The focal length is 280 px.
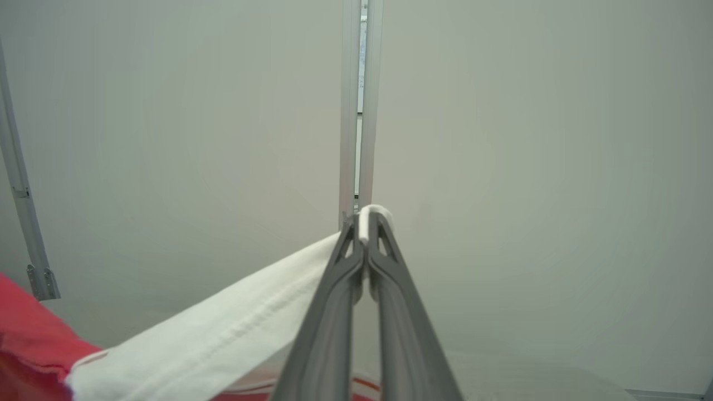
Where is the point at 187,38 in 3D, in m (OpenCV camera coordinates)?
(-0.290, -0.278, 0.467)

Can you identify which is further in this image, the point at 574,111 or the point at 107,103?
the point at 107,103

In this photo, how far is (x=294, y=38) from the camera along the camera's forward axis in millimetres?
441

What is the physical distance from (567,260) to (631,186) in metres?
0.156

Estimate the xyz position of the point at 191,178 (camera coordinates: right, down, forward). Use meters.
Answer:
(-0.310, -0.038, 0.519)

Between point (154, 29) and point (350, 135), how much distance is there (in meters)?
0.410

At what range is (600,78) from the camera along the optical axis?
1.327ft

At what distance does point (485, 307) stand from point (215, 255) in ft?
1.765

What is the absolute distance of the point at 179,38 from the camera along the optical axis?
472mm

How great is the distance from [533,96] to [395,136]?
22.1cm

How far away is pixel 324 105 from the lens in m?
0.465

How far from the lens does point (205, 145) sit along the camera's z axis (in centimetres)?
49.9

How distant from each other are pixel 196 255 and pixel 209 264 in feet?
0.104

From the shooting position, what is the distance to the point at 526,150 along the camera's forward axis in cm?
44.0

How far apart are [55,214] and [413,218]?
821 millimetres

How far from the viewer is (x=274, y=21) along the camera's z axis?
1.440ft

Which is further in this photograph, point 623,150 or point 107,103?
point 107,103

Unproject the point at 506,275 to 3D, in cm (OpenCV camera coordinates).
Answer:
(27.4, 14.0, 49.4)

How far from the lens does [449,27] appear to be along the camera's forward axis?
41.6cm

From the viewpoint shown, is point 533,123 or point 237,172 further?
point 237,172

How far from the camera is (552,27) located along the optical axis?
1.304 feet
